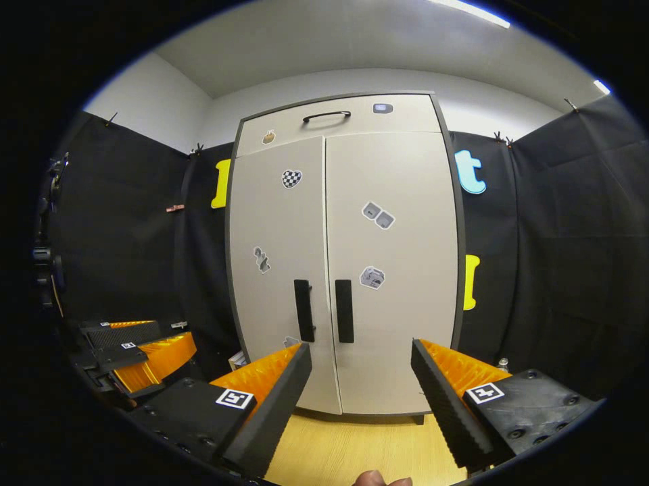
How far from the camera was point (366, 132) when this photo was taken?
41.9cm

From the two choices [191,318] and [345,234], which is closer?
[345,234]

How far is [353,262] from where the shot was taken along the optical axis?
1.263 feet

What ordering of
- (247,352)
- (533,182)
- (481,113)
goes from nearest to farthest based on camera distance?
(247,352) < (533,182) < (481,113)

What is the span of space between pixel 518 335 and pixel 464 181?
39.89 inches

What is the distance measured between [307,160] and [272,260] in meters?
0.240

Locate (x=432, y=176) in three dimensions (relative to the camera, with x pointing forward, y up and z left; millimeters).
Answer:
(364, 149, -204)

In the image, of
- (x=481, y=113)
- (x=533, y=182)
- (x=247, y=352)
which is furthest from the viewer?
(x=481, y=113)

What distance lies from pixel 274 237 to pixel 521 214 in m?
1.225

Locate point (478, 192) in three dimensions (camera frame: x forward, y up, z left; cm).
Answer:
(88.0, 30.5, -78.1)

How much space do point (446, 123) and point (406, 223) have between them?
1128 millimetres

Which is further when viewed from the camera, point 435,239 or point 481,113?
point 481,113

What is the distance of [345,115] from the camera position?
1.422 feet

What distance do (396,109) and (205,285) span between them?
1.166 metres

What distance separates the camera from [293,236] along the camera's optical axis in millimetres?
416

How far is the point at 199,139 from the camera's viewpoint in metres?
1.131

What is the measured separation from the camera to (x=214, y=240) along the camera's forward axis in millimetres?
1016

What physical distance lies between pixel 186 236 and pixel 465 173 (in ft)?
5.021

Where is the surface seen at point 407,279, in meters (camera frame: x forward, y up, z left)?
(0.367, -0.075, -0.150)

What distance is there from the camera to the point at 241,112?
1.153 m

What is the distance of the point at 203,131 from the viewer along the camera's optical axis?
1141 mm

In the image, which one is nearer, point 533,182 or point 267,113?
point 267,113

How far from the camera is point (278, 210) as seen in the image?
16.96 inches
